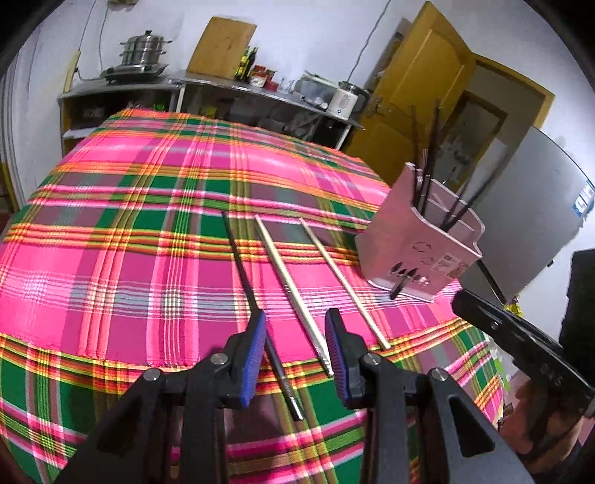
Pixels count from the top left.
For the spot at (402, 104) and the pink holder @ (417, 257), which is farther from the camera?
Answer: the spot at (402, 104)
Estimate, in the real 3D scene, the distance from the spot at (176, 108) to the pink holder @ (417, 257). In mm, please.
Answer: 1215 millimetres
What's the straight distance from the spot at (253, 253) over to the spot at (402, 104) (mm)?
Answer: 1711 millimetres
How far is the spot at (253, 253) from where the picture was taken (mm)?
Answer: 242 millimetres
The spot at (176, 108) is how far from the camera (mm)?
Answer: 865 millimetres
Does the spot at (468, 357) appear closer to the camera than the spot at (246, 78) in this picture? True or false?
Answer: true
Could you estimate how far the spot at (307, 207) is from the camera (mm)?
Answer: 337 millimetres
